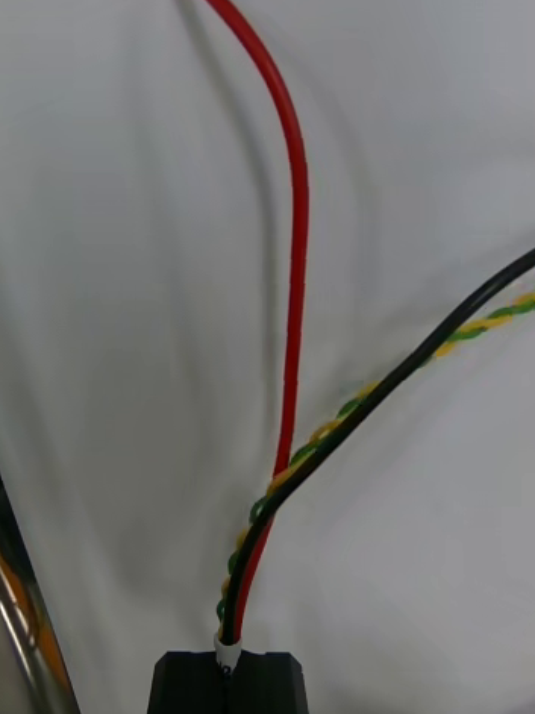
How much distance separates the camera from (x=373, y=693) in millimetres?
121

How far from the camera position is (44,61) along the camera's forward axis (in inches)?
2.91

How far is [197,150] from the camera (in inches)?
3.11

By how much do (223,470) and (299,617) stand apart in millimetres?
36

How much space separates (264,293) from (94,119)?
0.032 meters

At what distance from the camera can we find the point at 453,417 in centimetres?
9.7

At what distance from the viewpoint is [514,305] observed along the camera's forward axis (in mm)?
89

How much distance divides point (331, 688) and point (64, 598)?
0.057 m

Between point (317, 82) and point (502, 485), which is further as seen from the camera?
point (502, 485)

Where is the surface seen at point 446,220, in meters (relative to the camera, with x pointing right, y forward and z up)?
(0.024, 0.084, 0.019)

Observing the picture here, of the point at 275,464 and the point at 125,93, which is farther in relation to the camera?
the point at 275,464

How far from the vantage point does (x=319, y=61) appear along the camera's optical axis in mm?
76

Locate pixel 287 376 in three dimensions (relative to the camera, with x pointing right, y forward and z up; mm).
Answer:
(3, 92, -3)

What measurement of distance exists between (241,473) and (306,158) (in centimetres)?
5.0

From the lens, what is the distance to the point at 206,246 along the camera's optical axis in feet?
0.275

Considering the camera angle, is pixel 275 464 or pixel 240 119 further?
pixel 275 464

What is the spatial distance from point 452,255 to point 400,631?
0.239 ft

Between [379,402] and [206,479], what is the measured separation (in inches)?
1.22

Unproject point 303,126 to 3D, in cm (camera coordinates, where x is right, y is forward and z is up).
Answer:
(0.5, 7.8, 3.0)

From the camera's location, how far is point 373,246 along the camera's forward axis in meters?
0.085

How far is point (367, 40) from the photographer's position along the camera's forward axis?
0.075 meters
